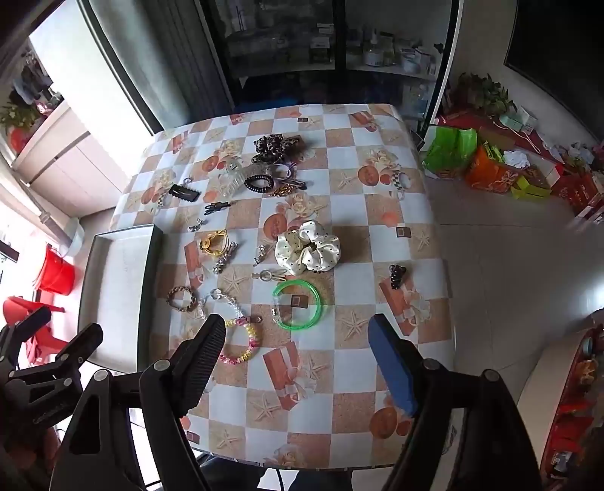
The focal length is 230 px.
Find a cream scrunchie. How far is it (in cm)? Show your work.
Position in the image: (294, 253)
Edge pixels: (275, 252), (339, 242)
Apparent span = sqrt((339 - 275)^2 + (252 - 242)^2) = 65 px
Real span ≈ 9.6 cm
Depth = focal length * real span / apparent span = 230 * 9.6 / 65 = 34.0 cm
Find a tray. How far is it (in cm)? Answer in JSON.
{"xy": [116, 299], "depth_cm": 37.1}
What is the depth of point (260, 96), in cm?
86.3
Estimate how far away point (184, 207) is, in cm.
44.1
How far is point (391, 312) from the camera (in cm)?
31.8
